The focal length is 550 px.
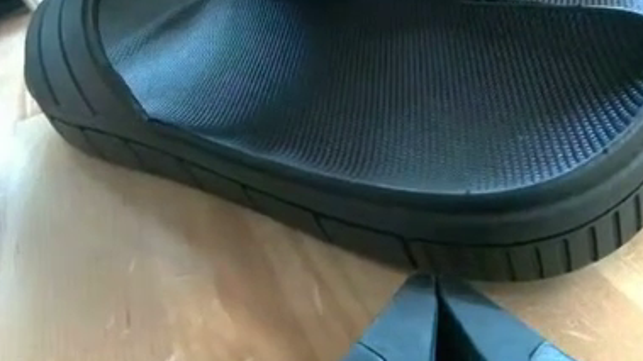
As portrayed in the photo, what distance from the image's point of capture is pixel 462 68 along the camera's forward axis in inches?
5.69

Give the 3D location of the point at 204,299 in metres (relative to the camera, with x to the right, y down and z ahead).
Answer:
(-0.028, 0.029, 0.137)

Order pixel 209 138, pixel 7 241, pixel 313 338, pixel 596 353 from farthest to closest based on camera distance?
pixel 7 241
pixel 209 138
pixel 313 338
pixel 596 353

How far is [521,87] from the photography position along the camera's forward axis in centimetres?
13.1

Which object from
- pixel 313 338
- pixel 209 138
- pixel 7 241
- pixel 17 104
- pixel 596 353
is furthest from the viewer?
pixel 17 104

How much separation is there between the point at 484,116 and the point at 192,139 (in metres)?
0.07

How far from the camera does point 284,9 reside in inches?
7.78

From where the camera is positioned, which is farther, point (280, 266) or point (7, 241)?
point (7, 241)

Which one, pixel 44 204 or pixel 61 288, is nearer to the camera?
pixel 61 288

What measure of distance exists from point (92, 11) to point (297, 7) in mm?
65

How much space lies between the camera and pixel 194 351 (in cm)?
12.6

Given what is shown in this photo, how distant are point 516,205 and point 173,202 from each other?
106mm

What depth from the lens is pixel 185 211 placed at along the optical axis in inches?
6.48

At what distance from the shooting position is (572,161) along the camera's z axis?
0.344ft

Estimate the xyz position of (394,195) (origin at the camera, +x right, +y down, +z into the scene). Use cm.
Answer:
(1.5, 0.3, 11.1)

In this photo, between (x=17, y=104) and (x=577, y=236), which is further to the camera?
(x=17, y=104)

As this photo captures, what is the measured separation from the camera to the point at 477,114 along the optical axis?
0.424ft

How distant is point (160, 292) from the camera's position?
14.3cm

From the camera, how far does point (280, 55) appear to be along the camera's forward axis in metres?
0.18

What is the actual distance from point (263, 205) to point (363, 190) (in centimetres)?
3.8

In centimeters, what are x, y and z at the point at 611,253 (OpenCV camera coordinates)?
(6.0, 1.5, 10.8)

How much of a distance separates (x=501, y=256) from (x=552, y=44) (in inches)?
2.51

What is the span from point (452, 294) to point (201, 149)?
0.08 meters
